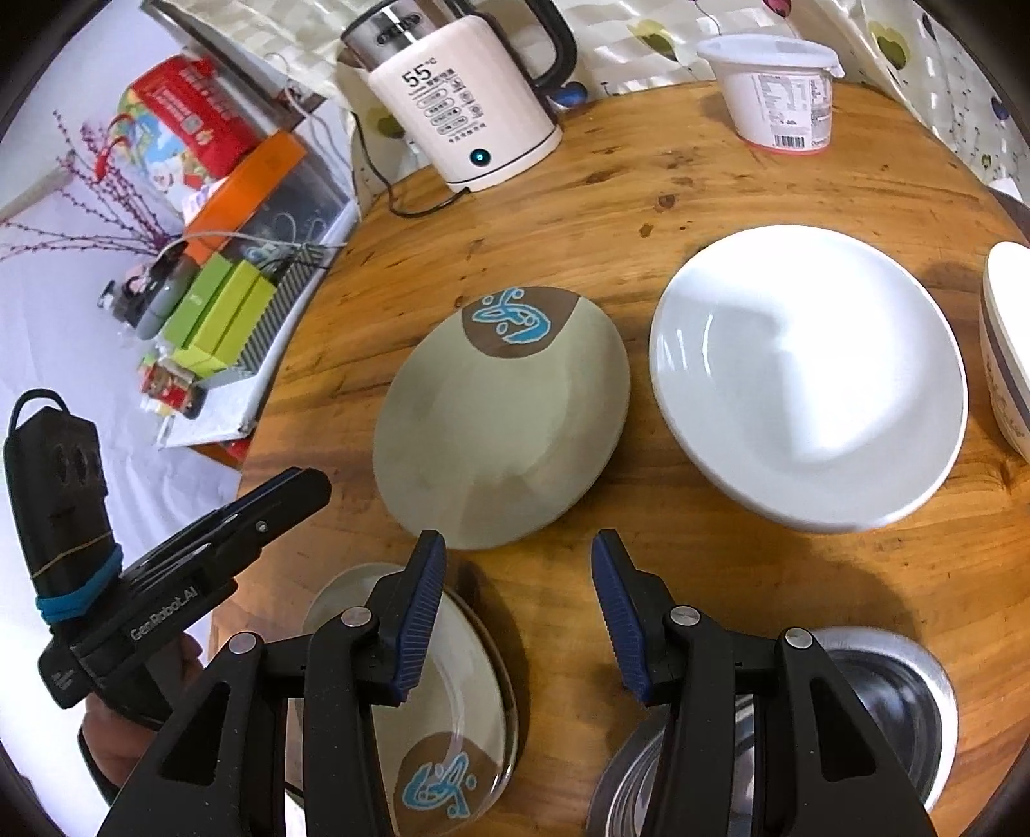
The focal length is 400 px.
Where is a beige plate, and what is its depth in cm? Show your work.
Location: (503, 419)
Endpoints: (398, 522), (606, 314)
Size in the image = sqrt((606 - 398)^2 + (522 - 314)^2) = 294 px
Actual size: about 14.6 cm
Distance = focal length * actual size / size in the image = 400 * 14.6 / 294 = 19.9 cm
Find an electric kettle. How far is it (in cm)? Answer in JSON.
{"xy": [464, 110], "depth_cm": 26.9}
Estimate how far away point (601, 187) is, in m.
0.263
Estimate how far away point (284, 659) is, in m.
0.065
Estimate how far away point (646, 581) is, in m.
0.090
